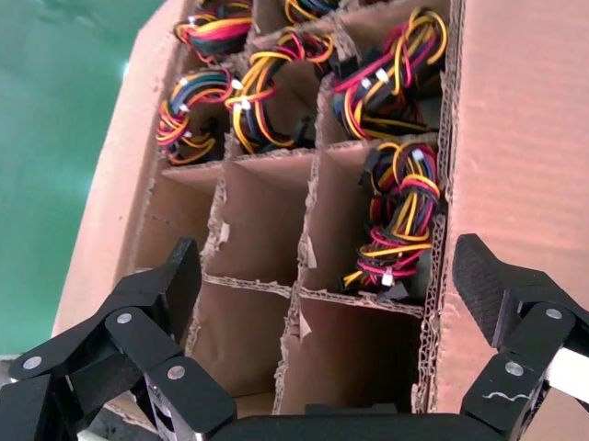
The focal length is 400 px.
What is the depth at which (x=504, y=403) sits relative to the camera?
0.07 meters

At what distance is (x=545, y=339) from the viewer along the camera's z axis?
0.09 metres

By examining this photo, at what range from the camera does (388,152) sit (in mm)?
241

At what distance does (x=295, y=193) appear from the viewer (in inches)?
14.08

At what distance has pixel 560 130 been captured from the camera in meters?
0.20

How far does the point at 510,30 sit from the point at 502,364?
7.86 inches

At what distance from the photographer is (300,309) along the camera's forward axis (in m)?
0.24

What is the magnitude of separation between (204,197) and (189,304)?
0.853 feet

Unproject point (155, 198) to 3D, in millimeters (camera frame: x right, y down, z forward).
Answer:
(-121, -19, 350)

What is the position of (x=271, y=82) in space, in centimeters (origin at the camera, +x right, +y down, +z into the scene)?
(-1.7, -10.1, 29.4)

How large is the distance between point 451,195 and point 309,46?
16.7 cm

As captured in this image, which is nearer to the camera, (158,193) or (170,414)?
(170,414)

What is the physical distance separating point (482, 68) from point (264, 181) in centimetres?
18.2

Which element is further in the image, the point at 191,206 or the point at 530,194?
the point at 191,206

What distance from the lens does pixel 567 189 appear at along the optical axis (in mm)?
194

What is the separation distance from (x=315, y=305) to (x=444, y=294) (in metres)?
0.09

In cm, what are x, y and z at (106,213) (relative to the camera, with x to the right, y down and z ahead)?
(-17.8, -0.7, 38.1)

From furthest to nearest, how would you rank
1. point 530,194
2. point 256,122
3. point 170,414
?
point 256,122 → point 530,194 → point 170,414

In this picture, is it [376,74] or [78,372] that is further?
[376,74]

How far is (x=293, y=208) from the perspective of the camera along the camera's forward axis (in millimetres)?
362

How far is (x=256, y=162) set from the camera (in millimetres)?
299

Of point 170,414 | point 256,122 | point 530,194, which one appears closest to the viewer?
point 170,414
